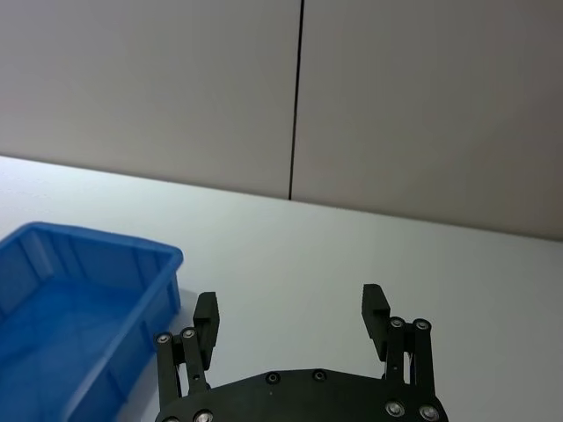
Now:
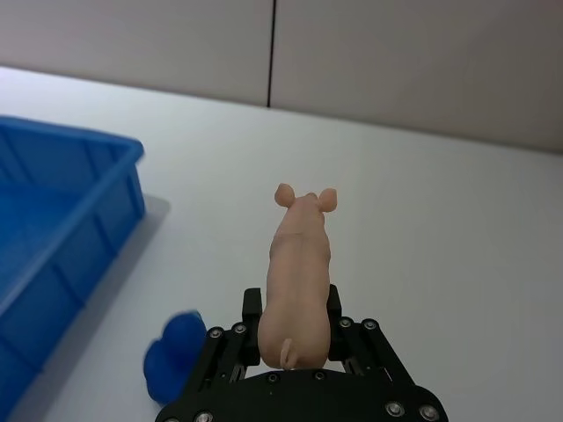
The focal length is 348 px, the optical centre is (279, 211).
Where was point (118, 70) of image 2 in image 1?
[159, 168]
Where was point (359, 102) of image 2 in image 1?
[372, 195]
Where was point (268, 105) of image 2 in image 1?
[290, 198]
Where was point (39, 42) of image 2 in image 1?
[96, 147]
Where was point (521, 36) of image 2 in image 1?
[514, 142]
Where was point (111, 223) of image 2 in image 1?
[152, 324]
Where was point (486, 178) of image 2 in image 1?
[496, 268]
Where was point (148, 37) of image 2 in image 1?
[186, 142]
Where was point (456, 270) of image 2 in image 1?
[467, 368]
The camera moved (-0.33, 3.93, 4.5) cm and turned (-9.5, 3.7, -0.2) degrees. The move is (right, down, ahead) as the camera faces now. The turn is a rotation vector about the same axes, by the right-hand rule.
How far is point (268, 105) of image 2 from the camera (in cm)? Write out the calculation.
Same point in image 1: (290, 198)
Lens distortion: small
Without the rotation = (290, 198) rotated by (9.5, -3.7, 0.2) degrees = (268, 139)
Shift in y = 139 - 105 = 34 px
Pixels from centre = 139 - 211 = -72 px
Depth = (focal length * move down - pixels from centre * move ahead) / shift = (348 * 3.93 - (-72) * 4.5) / 34 = (1367.64 - (-324)) / 34 = 1691.64 / 34 = 49.8 cm
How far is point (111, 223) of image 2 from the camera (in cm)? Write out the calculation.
Same point in image 1: (152, 324)
Lens distortion: small
Without the rotation = (152, 324) rotated by (9.5, -3.7, 0.2) degrees = (131, 264)
Shift in y = 264 - 223 = 41 px
Pixels from centre = 264 - 211 = 53 px
Depth = (focal length * move down - pixels from centre * move ahead) / shift = (348 * 3.93 - 53 * 4.5) / 41 = (1367.64 - 238.5) / 41 = 1129.14 / 41 = 27.5 cm
